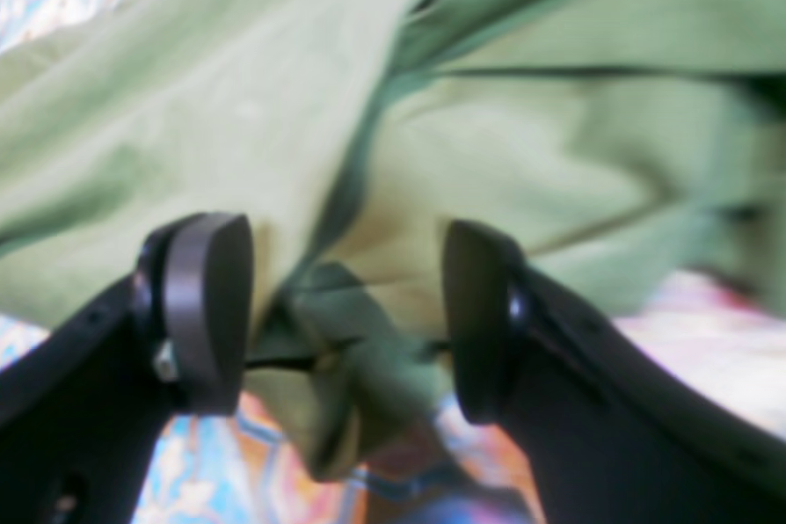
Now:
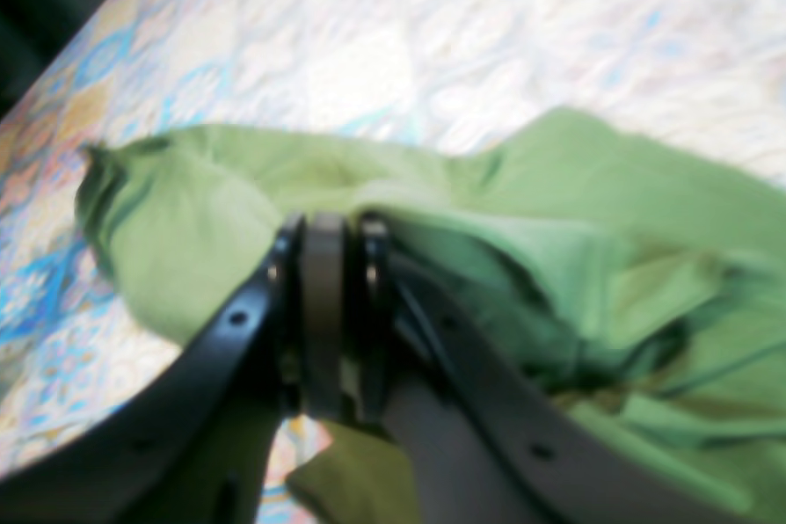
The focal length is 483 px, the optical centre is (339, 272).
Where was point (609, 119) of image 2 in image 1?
out of view
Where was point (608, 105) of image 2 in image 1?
out of view
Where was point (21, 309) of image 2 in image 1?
out of view
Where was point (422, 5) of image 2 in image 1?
out of view
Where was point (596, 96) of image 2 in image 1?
out of view
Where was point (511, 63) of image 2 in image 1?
out of view
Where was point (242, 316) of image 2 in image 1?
on the gripper
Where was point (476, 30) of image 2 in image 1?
out of view
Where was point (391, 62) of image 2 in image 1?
out of view
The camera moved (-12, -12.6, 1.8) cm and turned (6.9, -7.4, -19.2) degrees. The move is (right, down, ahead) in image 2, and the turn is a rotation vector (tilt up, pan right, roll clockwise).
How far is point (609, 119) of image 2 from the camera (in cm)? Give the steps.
In image 1: out of view, so can't triangulate
Depth by eye ≈ 27.6 cm
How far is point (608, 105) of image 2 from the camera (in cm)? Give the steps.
In image 1: out of view, so can't triangulate
Depth by eye ≈ 28.1 cm
